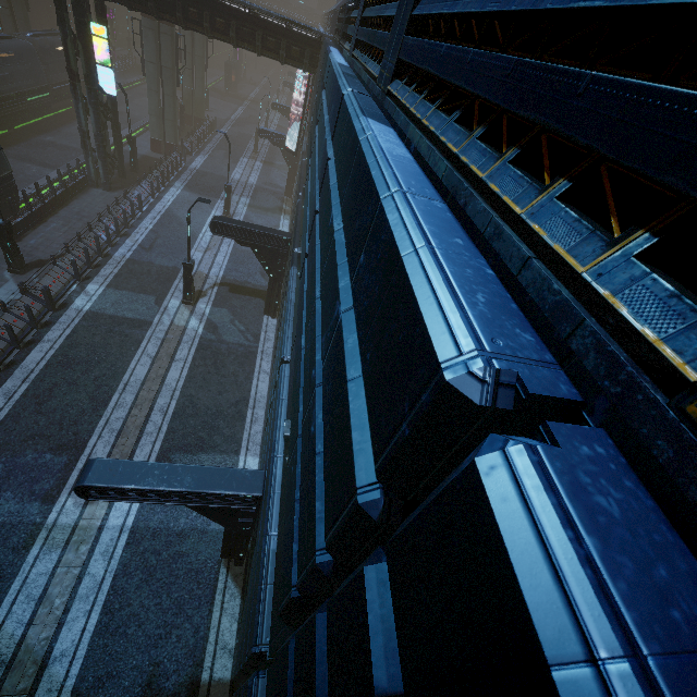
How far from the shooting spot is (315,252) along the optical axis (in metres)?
5.51

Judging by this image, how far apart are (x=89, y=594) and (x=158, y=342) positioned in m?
9.73

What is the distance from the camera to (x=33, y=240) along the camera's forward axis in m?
18.4

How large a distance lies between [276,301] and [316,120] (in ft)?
28.7

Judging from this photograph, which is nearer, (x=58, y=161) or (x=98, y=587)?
(x=98, y=587)

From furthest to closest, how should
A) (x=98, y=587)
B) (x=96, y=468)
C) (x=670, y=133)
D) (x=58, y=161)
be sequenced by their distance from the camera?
(x=58, y=161) → (x=98, y=587) → (x=96, y=468) → (x=670, y=133)

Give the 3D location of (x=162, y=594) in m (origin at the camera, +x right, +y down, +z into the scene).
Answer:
(-5.16, 6.83, 9.69)

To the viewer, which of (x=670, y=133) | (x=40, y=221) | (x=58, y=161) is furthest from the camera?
(x=58, y=161)

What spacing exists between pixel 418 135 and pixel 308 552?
138 inches

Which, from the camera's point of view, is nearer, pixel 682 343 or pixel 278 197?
pixel 682 343

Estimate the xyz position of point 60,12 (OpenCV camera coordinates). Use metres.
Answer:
(-14.92, -17.40, 18.05)

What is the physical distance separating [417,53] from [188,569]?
12.8 meters

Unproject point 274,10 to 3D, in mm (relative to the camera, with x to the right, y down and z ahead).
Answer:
(-12076, -55550, 57250)

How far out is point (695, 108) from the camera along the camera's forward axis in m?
0.96

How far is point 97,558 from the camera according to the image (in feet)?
32.3

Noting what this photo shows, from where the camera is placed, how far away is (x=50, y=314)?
1531 cm

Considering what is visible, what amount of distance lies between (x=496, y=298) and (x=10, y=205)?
26376 mm

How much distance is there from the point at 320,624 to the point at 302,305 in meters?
4.76

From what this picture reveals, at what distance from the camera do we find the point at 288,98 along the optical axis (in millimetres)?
67438

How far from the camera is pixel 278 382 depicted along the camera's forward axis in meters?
8.91

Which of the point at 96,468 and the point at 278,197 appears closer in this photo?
the point at 96,468

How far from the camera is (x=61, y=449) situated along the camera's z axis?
1159 cm

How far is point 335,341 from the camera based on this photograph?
2.88 meters
